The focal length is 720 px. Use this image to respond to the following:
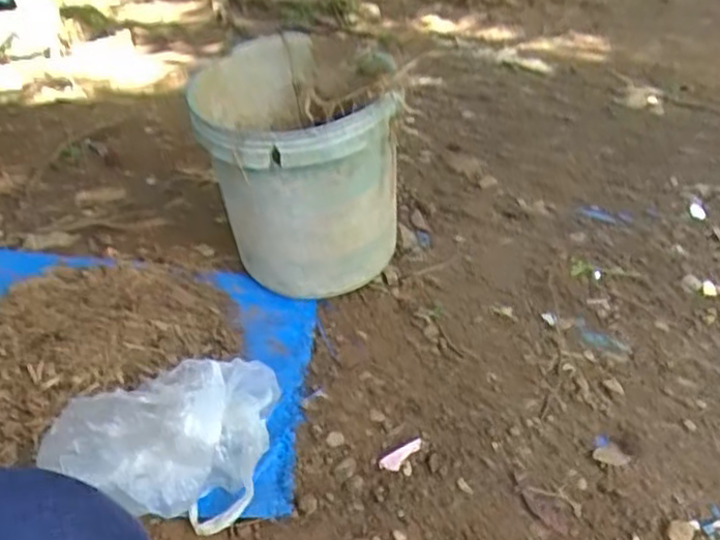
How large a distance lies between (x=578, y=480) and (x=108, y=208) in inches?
39.13

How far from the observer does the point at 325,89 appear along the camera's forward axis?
3.865 feet

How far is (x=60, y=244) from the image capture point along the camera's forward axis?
4.289 feet

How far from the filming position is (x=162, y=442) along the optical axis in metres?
0.736

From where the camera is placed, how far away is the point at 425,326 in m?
1.118

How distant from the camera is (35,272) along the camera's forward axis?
1.151 m

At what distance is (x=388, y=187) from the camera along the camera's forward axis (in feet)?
3.481

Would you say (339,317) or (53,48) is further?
(53,48)

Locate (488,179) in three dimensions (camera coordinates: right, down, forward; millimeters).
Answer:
(272, -192, 1553)

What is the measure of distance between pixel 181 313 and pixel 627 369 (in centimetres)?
65.4

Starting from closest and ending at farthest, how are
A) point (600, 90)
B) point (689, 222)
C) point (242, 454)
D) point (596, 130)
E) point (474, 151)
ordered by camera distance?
point (242, 454) → point (689, 222) → point (474, 151) → point (596, 130) → point (600, 90)

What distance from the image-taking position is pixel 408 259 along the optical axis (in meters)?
1.272

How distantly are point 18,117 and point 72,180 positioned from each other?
0.630 metres

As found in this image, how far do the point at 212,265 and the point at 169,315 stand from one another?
0.214m

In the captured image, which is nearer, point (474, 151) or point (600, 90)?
point (474, 151)

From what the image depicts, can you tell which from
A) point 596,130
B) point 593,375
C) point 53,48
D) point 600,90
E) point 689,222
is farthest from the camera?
point 53,48

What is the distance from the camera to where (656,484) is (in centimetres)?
89.5

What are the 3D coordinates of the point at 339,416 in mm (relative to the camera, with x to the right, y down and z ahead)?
(-27, 194, 962)

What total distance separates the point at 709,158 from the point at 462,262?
34.52 inches

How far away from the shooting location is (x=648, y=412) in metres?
1.009

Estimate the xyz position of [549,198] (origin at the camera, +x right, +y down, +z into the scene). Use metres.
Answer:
(0.385, -0.146, 1.494)

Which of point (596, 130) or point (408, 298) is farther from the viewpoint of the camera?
point (596, 130)

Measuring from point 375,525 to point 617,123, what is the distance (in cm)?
137.3
